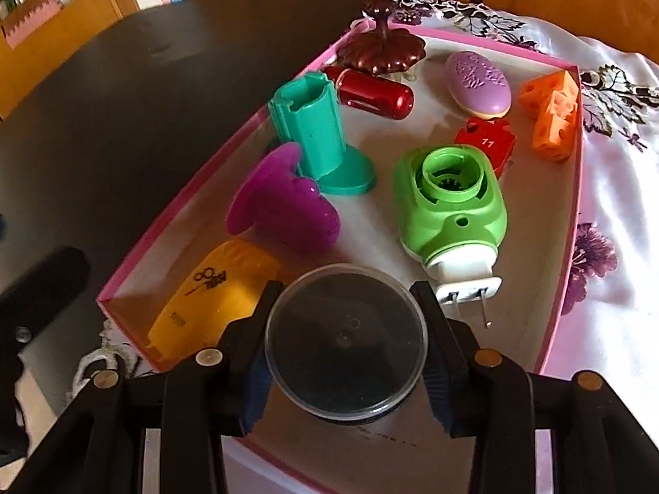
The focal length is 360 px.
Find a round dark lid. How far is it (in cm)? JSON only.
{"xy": [347, 341], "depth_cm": 8.3}
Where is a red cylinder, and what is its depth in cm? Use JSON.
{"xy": [359, 90], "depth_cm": 23.3}
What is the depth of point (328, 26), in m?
0.36
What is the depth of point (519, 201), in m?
0.18
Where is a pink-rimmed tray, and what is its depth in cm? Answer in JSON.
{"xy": [398, 468], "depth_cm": 11.1}
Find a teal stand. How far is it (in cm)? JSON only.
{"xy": [304, 106], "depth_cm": 16.9}
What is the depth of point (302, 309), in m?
0.09
